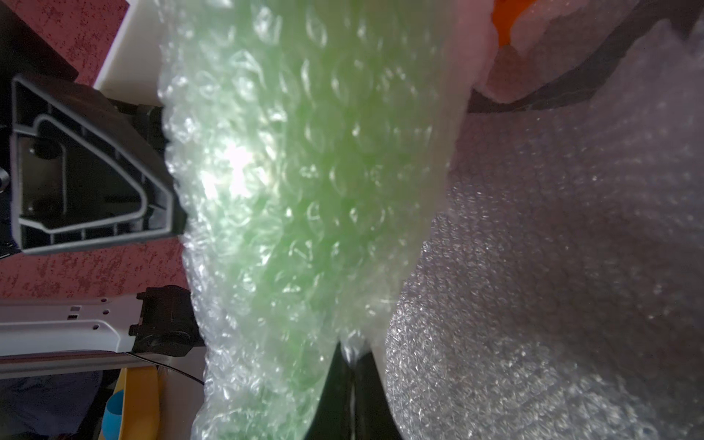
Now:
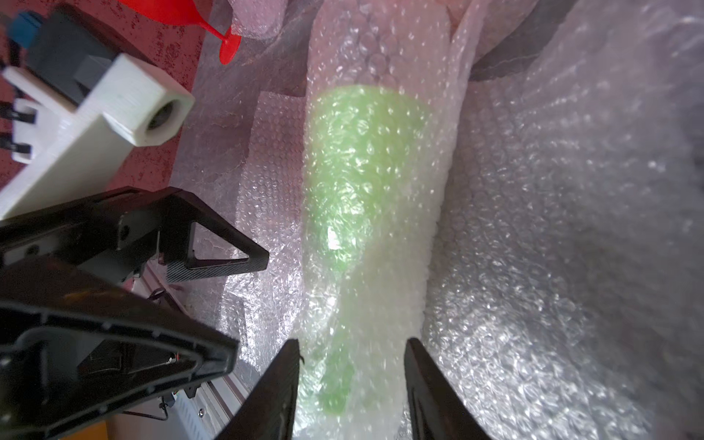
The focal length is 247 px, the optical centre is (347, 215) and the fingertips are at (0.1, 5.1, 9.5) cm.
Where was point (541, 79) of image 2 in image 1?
[603, 106]
